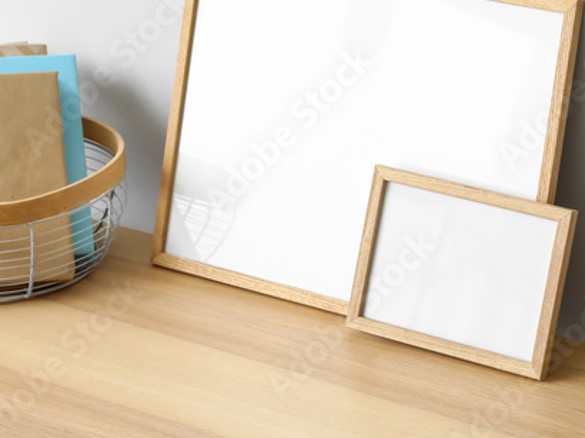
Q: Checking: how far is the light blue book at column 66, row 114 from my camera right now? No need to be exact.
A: Roughly 1.6m.
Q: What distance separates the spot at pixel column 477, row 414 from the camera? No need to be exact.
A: Depth: 1.4m.
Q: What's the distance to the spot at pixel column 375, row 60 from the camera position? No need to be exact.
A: 1.5m from the camera.
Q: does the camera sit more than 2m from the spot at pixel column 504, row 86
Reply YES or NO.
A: NO.
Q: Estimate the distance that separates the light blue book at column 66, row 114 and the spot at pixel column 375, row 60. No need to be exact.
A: They're about 0.3m apart.
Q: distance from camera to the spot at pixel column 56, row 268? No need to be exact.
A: Close to 1.6m.
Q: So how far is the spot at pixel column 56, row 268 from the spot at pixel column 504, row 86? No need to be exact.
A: The distance is about 0.4m.
